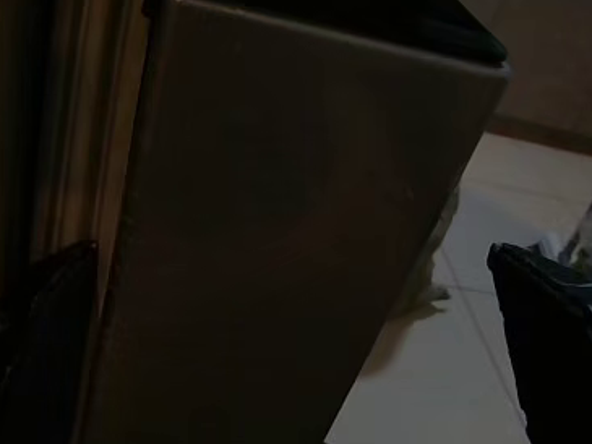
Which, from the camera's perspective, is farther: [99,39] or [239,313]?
[239,313]

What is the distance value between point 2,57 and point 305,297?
65mm

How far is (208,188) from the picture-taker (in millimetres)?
100

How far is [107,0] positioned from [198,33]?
0.014 meters

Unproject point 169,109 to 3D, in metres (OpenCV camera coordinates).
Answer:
(-0.018, -0.016, 0.091)

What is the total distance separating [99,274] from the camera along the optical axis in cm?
10.6

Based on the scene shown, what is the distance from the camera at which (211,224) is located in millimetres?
105

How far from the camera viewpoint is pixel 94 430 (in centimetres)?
12.6

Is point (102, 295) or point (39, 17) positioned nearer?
point (39, 17)

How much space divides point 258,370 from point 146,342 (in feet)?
0.079

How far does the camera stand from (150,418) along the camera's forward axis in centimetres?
12.7

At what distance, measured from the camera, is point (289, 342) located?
126mm

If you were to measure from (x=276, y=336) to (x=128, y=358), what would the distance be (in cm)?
2.8

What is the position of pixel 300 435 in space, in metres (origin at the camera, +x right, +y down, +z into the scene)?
(0.001, 0.046, 0.144)

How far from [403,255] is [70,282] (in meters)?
0.056

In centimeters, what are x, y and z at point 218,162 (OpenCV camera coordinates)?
(-1.2, -0.9, 9.7)

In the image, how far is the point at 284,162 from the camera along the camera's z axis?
100mm

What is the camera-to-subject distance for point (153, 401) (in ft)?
0.404

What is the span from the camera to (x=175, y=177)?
0.098m

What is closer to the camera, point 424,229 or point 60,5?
point 60,5
